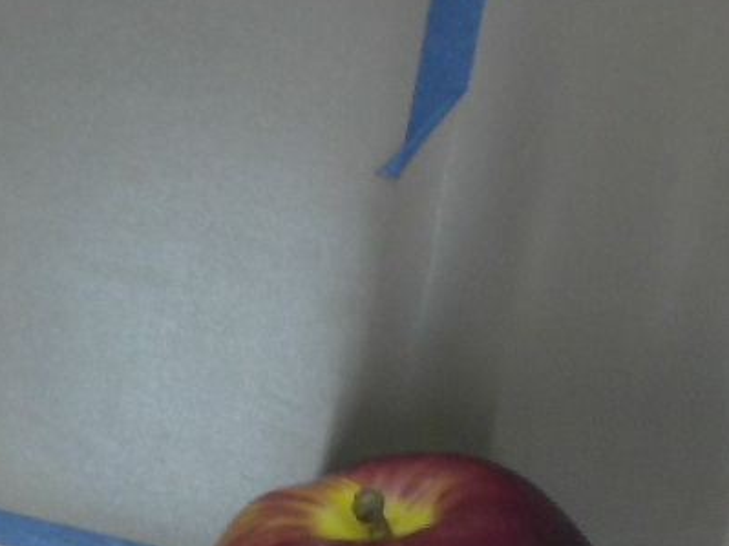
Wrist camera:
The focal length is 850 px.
**Question:** Could you estimate how much farther the spot at column 137, row 532 is from the camera than the spot at column 684, row 6? I need it in m.
**Answer:** 0.041 m

**Question:** How far is the spot at column 682, row 461 from me, looking through this camera? I need it in m.
**Answer:** 0.170 m

**Question:** does the spot at column 563, row 125 sit further than 0.39 m away from the lens
**Answer:** nope

**Question:** What distance separates the spot at column 351, row 99 from the camera? I need it in m.
**Answer:** 0.167 m

**Question:** From this vantage point, how far off is the spot at column 437, row 178? I need it in m.
**Answer:** 0.167 m

**Question:** How far apart, point to point, are the spot at column 682, row 461 and the spot at column 137, row 532? I need it in m.
**Answer:** 0.122 m

**Question:** Give me the range from the camera to the spot at column 700, row 6. I need it in m.
**Answer:** 0.154 m

